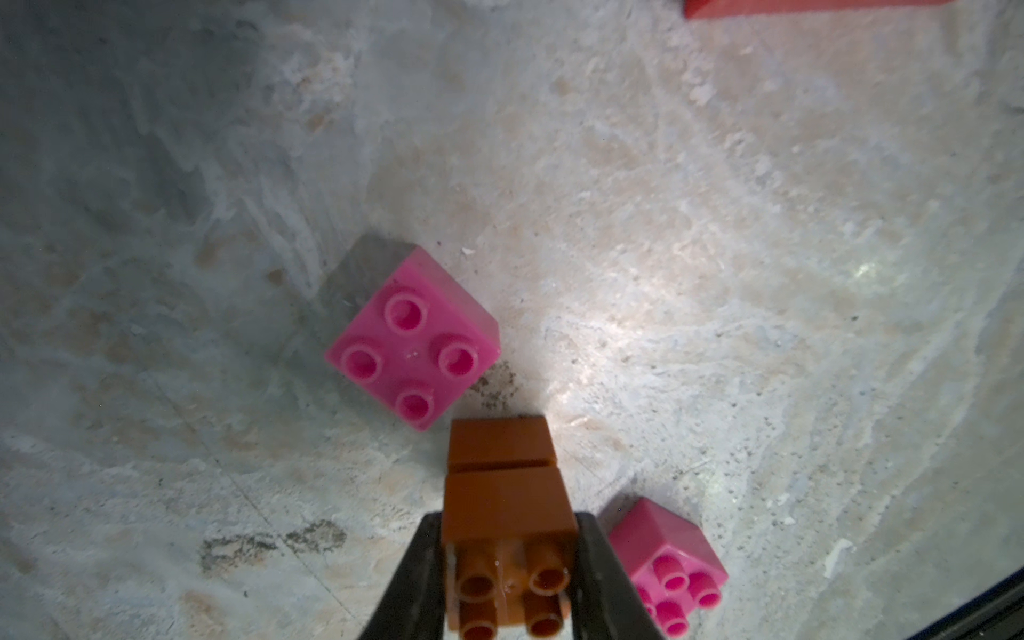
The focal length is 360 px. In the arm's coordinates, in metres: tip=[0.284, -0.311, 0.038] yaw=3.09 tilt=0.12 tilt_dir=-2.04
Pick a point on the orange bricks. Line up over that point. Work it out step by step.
Orange bricks: at (502, 476)
Where the gripper would land: (505, 528)
Gap right in the image ≈ -0.002 m
Gap up in the image ≈ 0.015 m
Image right, in the arm's axes = (cos(yaw), sin(yaw)) = (cos(3.09), sin(3.09)) = (-0.999, 0.052)
Image up, in the arm's axes = (-sin(yaw), cos(yaw)) = (-0.052, -0.999)
Move = gap right × image right + gap up × image up = -0.002 × (-0.999, 0.052) + 0.015 × (-0.052, -0.999) = (0.001, -0.015) m
Goal = tip + move = (0.284, -0.311) + (0.001, -0.015) = (0.285, -0.326) m
Length of the move = √(0.001² + (-0.015)²) = 0.015 m
Lined up before the move (within 0.02 m)? 0.015 < 0.02, so yes
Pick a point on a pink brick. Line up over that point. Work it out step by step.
Pink brick: at (412, 354)
Where the gripper would land: (505, 528)
Gap right in the image ≈ -0.023 m
Gap up in the image ≈ 0.044 m
Image right, in the arm's axes = (cos(yaw), sin(yaw)) = (cos(3.09), sin(3.09)) = (-0.999, 0.052)
Image up, in the arm's axes = (-sin(yaw), cos(yaw)) = (-0.052, -0.999)
Move = gap right × image right + gap up × image up = -0.023 × (-0.999, 0.052) + 0.044 × (-0.052, -0.999) = (0.021, -0.045) m
Goal = tip + move = (0.284, -0.311) + (0.021, -0.045) = (0.305, -0.356) m
Length of the move = √(0.021² + (-0.045)²) = 0.050 m
Lined up before the move (within 0.02 m)? 0.050 ≥ 0.02, so no
